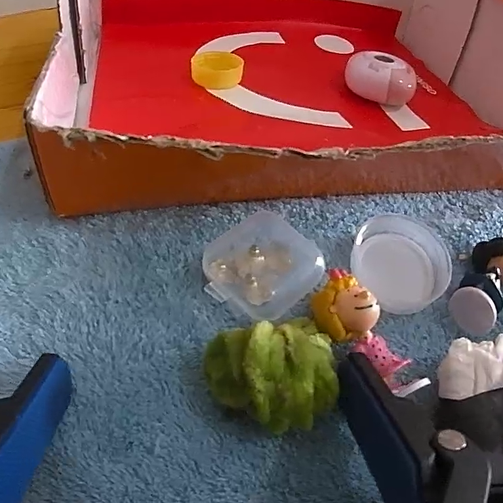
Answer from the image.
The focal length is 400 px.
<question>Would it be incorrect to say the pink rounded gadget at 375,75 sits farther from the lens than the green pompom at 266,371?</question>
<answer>No.</answer>
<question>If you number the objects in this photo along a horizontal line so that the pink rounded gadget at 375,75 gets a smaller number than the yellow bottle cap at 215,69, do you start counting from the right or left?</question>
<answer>Right.</answer>
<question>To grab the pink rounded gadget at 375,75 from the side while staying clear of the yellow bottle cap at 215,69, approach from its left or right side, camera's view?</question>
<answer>Right.</answer>
